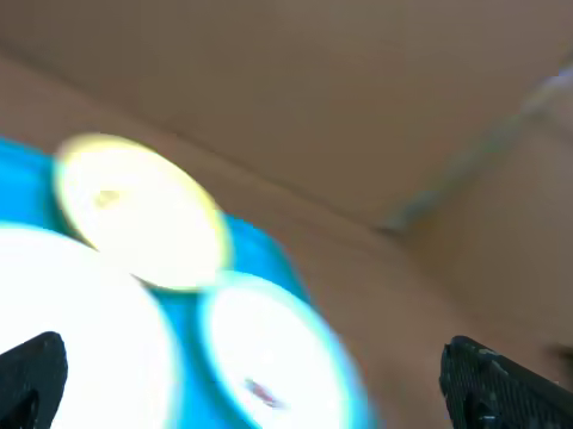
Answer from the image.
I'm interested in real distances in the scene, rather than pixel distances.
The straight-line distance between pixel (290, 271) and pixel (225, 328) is 19.7 centimeters.
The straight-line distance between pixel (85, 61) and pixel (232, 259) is 34.2 centimeters.
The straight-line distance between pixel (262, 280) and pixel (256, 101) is 32.8 centimeters.
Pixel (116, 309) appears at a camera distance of 28.9 centimeters.
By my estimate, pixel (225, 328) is 35.2 centimeters from the camera.
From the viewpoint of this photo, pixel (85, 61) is 51.0 centimeters away.
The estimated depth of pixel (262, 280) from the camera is 46.8 centimeters.
